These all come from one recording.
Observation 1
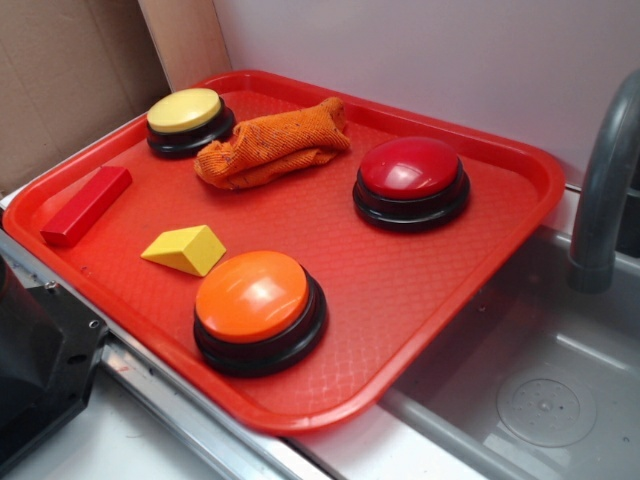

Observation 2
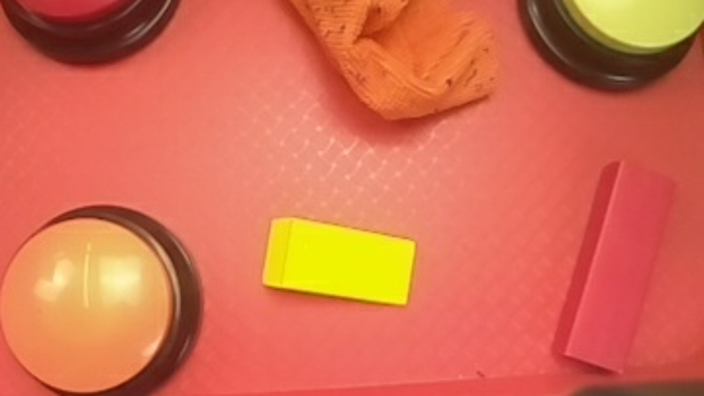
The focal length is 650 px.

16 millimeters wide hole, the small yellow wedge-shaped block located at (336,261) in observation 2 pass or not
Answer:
No
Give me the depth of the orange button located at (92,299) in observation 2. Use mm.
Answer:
260 millimeters
